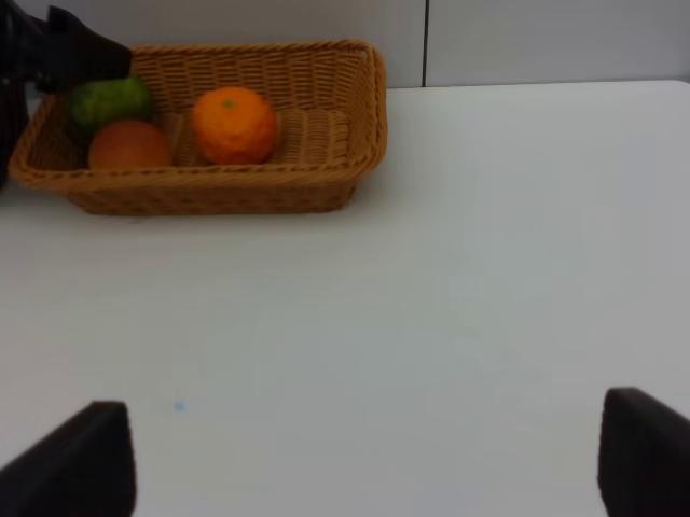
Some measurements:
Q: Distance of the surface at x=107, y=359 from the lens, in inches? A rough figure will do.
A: Looks like 18 in.
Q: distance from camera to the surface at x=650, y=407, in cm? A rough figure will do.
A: Roughly 11 cm.
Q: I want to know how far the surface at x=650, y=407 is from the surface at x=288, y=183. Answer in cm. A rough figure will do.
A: About 42 cm.
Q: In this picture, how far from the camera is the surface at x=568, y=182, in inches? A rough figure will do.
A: I'd say 23 in.
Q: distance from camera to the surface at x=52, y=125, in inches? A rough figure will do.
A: About 23 in from the camera.
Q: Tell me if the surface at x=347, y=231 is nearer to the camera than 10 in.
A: no
